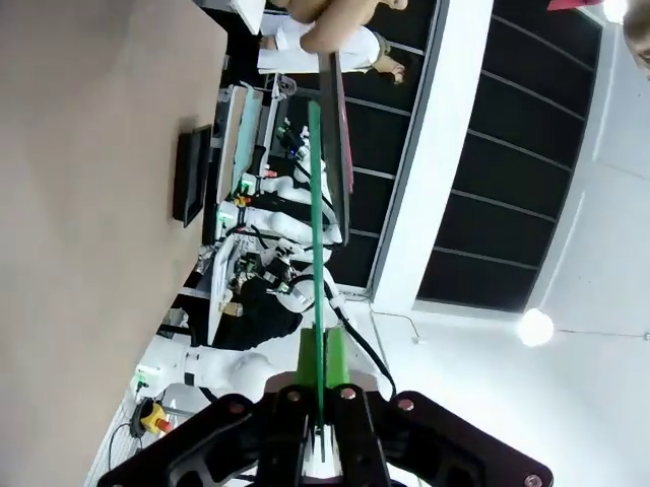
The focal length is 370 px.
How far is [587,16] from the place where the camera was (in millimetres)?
3739

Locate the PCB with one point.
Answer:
[316, 255]

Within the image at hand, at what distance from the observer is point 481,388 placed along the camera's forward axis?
4.132 metres

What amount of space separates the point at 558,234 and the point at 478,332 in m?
2.069

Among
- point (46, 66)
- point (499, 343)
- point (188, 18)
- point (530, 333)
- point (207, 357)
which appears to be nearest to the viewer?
point (46, 66)

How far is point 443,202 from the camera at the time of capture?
481.3cm

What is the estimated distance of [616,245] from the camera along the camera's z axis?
391.9 centimetres

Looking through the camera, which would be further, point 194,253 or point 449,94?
point 449,94

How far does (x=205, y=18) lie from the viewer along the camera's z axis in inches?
21.58

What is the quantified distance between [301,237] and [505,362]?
13.706 feet

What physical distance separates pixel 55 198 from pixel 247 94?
1791 millimetres

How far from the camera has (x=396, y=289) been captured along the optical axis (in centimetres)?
535.5

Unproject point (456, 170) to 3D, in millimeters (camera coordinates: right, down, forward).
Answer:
(1839, -1089, 4833)

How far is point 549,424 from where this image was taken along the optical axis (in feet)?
11.702

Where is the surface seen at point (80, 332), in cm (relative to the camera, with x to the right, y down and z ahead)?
(-27.0, 9.2, 33.8)

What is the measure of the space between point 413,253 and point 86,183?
198.06 inches

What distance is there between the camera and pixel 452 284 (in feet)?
18.410

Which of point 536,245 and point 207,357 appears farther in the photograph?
point 536,245
